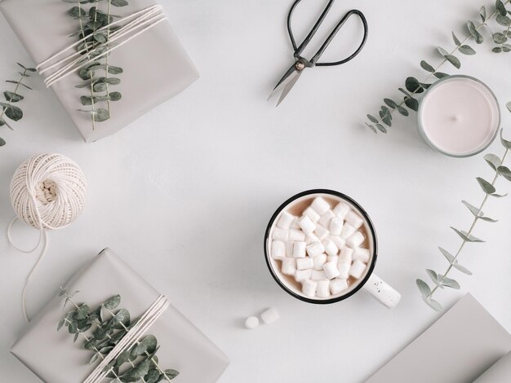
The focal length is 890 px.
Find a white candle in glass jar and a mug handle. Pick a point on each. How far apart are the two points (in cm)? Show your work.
White candle in glass jar: pixel (459, 116), depth ≈ 70.8 cm
Mug handle: pixel (382, 291), depth ≈ 69.6 cm
Offset in the image plane ≈ 15.2 cm
Depth offset = 70.8 - 69.6 = 1.2 cm
Distance = √(offset in the image plane² + depth offset²) = √(15.2² + 1.2²) = 15.2 cm
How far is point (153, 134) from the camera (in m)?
0.718
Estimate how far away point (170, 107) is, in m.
0.717
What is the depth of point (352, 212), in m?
0.688
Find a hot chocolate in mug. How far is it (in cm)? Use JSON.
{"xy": [325, 249], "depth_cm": 68.6}
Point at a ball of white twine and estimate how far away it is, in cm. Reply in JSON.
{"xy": [46, 198], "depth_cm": 68.3}
